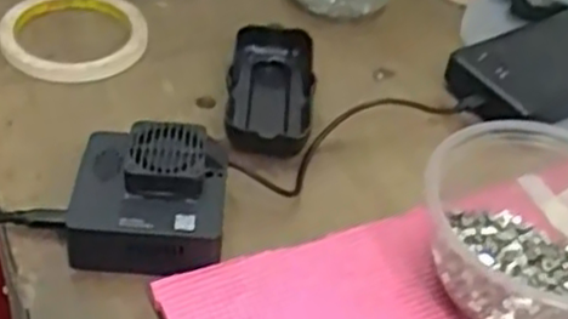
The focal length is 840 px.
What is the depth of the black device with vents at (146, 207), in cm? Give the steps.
Edges: (70, 198), (225, 198)
Real size ≈ 8.0 cm
Size in the image = 225 − 70 = 155 px
Depth = focal length × real size / size in the image = 840 × 8.0 / 155 = 43.4 cm
